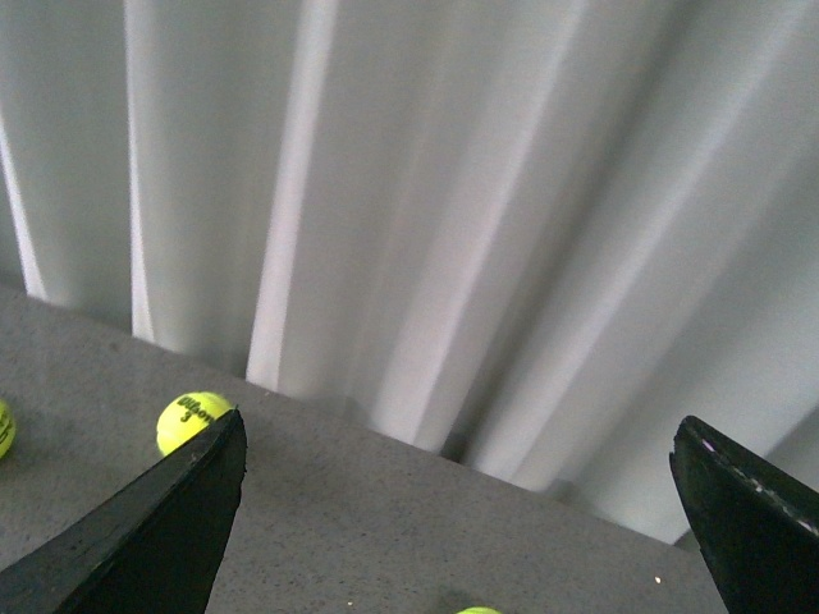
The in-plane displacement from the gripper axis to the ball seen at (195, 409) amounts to 0.208 metres left and 0.244 metres down.
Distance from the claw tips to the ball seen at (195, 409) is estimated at 0.430 metres.
